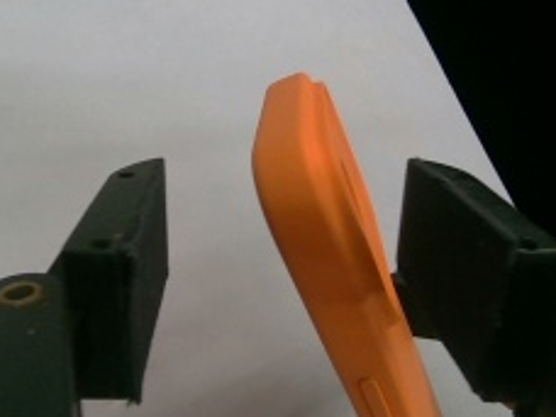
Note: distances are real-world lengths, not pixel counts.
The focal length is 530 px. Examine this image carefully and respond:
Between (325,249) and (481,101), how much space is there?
2.422ft

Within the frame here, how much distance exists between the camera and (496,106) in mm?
754

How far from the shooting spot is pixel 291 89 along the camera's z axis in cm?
12.5

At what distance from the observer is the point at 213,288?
23.8 centimetres

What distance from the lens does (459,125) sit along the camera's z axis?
1.537 ft

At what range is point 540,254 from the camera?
0.249 ft

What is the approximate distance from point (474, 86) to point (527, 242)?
760 millimetres

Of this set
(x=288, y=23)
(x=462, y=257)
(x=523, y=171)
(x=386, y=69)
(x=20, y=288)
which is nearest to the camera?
(x=20, y=288)

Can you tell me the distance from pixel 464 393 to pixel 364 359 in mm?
247

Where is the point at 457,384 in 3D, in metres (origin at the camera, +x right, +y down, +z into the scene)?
(0.105, 0.103, 0.325)

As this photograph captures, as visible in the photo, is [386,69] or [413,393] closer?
[413,393]

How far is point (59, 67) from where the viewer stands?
228 mm

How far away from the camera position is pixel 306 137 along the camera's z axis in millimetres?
102

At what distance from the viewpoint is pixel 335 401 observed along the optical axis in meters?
0.259

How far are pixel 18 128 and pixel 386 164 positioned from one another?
24.4 cm

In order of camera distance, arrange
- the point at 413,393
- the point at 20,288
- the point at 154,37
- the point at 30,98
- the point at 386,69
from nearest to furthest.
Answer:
the point at 20,288
the point at 413,393
the point at 30,98
the point at 154,37
the point at 386,69

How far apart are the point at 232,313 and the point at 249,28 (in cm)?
18.6

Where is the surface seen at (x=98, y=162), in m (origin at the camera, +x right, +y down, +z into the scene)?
(-0.078, -0.020, 0.223)

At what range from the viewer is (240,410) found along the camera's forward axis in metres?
0.223

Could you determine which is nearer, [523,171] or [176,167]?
[176,167]

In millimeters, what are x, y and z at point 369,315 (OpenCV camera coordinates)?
(18, 21, 107)

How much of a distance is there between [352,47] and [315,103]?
308mm

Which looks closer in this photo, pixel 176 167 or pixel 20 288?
pixel 20 288
